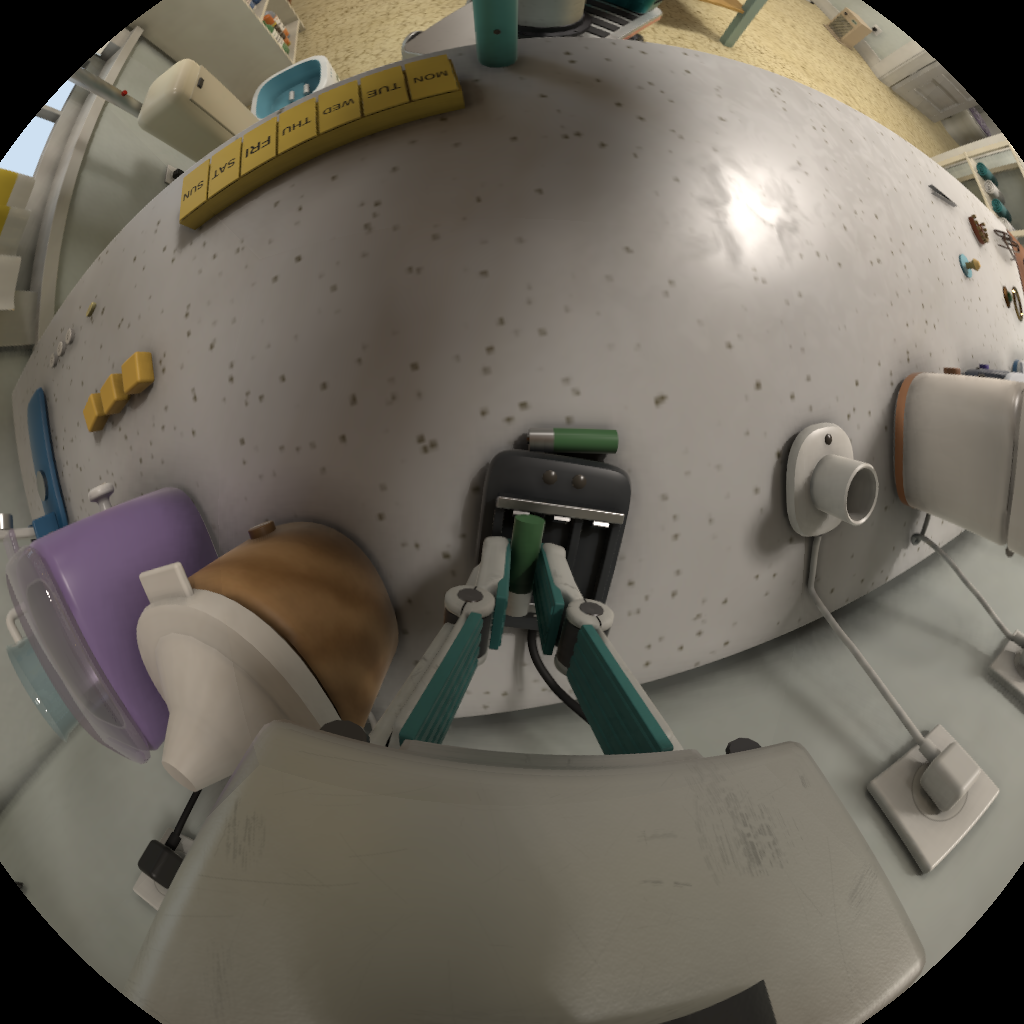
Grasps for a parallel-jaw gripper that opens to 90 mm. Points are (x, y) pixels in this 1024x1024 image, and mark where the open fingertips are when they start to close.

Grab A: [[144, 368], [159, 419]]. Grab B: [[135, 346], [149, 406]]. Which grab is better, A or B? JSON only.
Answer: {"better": "B", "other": "finger_hits_object"}

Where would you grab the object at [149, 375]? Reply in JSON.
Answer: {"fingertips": [[139, 345], [147, 403]]}

